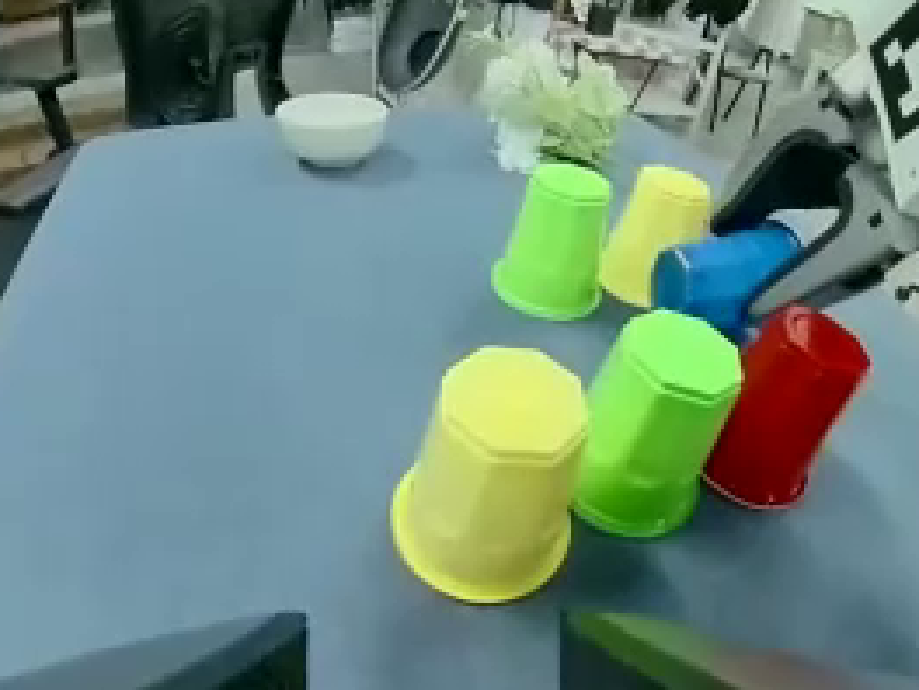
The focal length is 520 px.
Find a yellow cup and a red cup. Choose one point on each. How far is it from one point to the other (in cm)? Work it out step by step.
Yellow cup: at (478, 510), depth ≈ 16.5 cm
Red cup: at (805, 367), depth ≈ 19.7 cm
Offset in the image plane ≈ 15.2 cm
Depth offset = 19.7 - 16.5 = 3.2 cm
Distance = sqrt(offset in the image plane^2 + depth offset^2) = sqrt(15.2^2 + 3.2^2) = 15.5 cm
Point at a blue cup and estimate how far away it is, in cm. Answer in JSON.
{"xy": [711, 280], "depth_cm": 27.6}
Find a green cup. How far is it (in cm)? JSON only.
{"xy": [666, 392], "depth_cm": 17.9}
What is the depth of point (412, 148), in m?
0.505
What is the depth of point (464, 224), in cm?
40.0
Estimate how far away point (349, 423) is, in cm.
25.1
